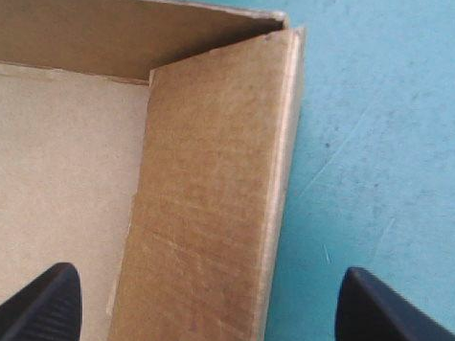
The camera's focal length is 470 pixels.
**Question:** How far from the tips of my gripper is the box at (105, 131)?
**Answer:** 6.4 inches from the fingertips.

